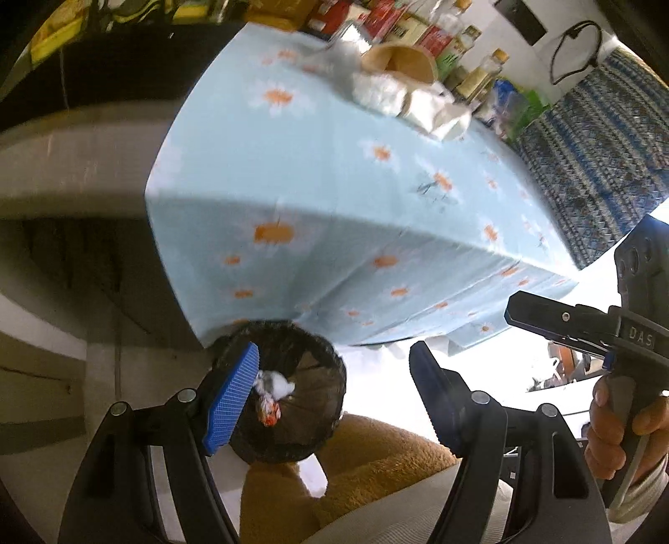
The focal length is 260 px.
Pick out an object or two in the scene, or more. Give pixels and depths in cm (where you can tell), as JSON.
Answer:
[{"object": "patterned fabric", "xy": [593, 167]}, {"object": "white crumpled tissue", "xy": [277, 384], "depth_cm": 49.0}, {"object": "black bag", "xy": [309, 376], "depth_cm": 50.8}, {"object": "orange-and-white wrapper", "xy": [269, 414], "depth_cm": 44.9}]

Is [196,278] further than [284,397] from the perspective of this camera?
No

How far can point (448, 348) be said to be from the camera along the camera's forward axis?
3.074ft

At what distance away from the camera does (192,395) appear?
0.232 ft

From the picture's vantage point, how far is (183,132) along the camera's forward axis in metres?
0.124

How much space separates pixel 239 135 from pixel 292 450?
458mm

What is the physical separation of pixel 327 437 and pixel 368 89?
514 mm

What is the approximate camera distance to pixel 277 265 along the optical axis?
211 millimetres

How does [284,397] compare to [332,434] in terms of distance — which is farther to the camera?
[284,397]

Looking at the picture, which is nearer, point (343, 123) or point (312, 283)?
point (343, 123)

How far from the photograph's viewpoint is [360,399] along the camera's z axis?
102.9 centimetres

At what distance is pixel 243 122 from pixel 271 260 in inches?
4.27

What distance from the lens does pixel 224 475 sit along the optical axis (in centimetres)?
64.0

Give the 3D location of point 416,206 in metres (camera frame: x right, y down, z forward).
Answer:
(0.063, -0.057, 0.191)

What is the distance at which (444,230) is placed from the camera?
196 millimetres

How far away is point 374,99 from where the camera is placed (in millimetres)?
212

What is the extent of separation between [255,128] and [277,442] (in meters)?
0.482

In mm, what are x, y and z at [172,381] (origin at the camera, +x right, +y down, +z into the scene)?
(-569, 353, 718)
